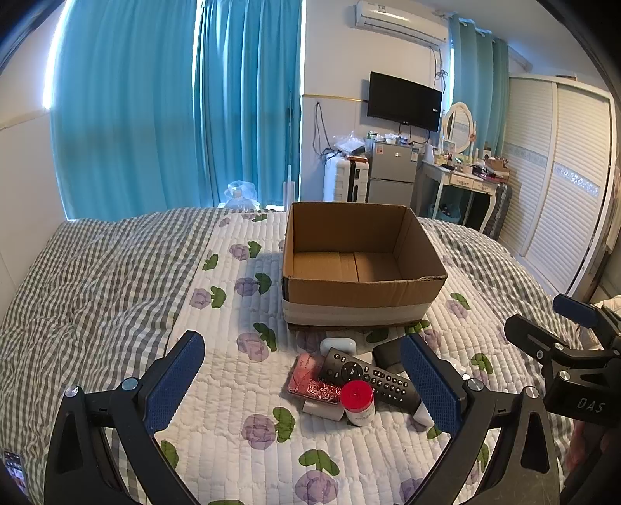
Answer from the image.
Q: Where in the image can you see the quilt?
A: x=233, y=408
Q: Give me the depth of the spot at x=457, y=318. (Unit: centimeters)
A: Approx. 33.9 cm
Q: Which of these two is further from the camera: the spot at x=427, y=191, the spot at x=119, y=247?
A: The spot at x=427, y=191
